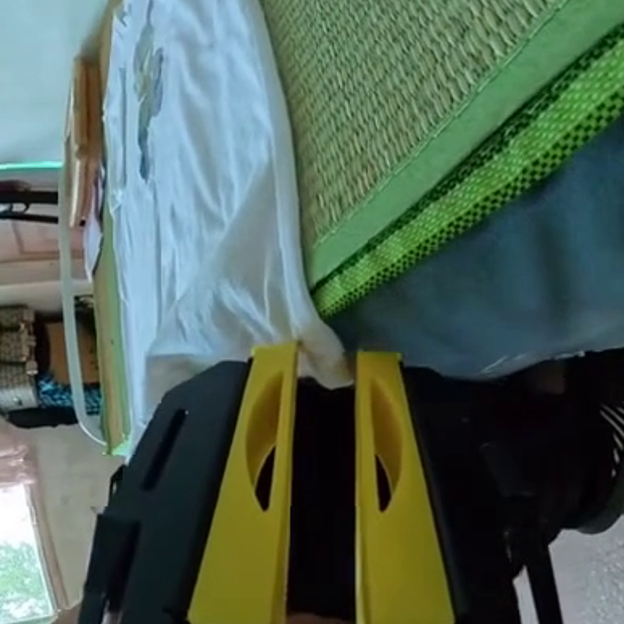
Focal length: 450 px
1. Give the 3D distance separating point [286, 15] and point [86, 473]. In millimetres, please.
3642 millimetres
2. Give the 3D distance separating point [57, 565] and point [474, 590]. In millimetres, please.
3909 millimetres
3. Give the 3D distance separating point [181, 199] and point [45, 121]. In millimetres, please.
1354 millimetres
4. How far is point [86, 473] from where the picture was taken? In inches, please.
122.6 inches
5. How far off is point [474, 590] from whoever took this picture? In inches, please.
2.3 inches
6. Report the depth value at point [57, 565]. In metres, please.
2.839 metres
